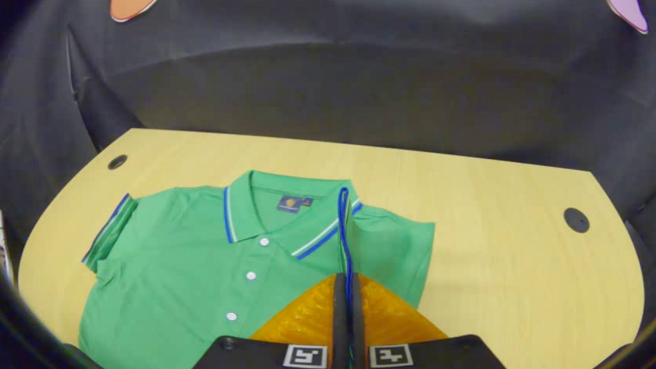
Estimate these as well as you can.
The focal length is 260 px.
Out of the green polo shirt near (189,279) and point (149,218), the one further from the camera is point (149,218).
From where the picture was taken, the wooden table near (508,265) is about 20.7 cm away.
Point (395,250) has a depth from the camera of 24.3 cm.
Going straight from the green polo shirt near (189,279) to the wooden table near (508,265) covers 34.0 cm.
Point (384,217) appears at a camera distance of 28.3 cm.
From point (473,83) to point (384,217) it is 24.0 cm.
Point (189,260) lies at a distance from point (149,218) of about 11.4 cm.
